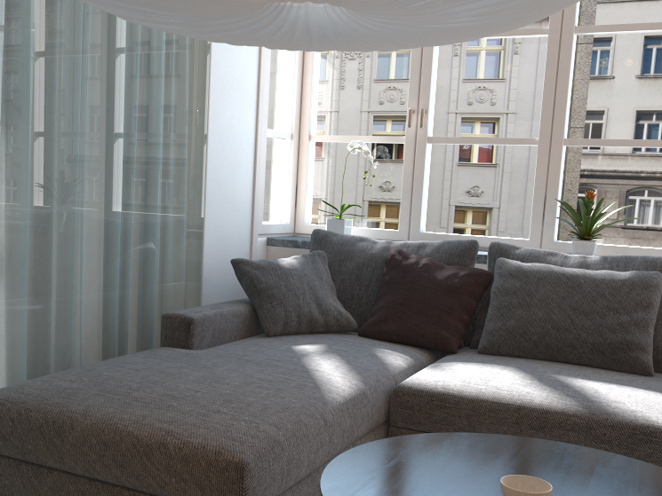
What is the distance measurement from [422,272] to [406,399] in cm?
87

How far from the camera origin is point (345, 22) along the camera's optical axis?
2001 millimetres

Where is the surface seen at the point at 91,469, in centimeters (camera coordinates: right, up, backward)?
(-64, -59, -202)

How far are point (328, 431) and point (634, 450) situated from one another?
943 mm

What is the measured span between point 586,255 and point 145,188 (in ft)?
6.65

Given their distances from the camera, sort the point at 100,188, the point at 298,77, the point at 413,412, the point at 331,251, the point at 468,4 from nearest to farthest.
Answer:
the point at 468,4 < the point at 413,412 < the point at 100,188 < the point at 331,251 < the point at 298,77

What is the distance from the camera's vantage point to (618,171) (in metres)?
56.6

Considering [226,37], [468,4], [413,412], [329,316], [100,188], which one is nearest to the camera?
[468,4]

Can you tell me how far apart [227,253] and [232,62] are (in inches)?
36.2

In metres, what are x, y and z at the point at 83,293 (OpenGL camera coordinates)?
(-0.94, -0.17, -2.95)

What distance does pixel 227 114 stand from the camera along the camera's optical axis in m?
3.81

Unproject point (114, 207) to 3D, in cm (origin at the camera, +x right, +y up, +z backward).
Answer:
(-86, 16, -308)

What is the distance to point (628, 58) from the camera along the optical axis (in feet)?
184

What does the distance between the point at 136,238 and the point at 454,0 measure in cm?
192

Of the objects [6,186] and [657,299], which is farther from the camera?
[657,299]

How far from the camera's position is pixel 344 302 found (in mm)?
3620

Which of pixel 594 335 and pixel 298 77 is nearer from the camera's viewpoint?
pixel 594 335

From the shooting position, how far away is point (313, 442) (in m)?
2.17

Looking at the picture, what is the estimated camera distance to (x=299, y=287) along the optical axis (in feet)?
11.4

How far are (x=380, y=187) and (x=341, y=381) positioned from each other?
62010mm

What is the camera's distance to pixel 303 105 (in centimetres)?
450

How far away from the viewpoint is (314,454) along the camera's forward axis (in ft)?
7.14
